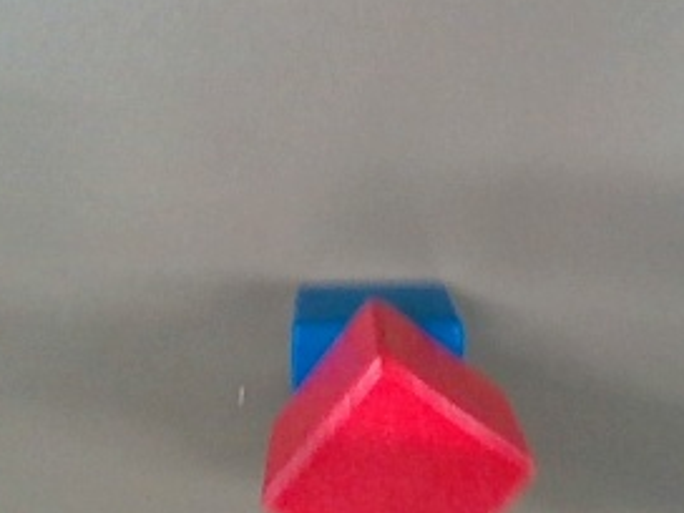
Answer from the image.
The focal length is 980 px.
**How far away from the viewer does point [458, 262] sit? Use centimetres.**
It's 32.5 centimetres away.

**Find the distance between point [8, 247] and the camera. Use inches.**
12.8 inches from the camera.

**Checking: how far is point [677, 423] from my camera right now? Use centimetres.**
Point [677, 423] sits about 33.8 centimetres away.

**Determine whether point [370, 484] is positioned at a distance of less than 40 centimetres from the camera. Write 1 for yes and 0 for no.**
1

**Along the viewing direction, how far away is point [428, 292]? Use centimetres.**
I'd estimate 31.8 centimetres.

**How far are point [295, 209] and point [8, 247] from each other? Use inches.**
The distance is about 3.7 inches.

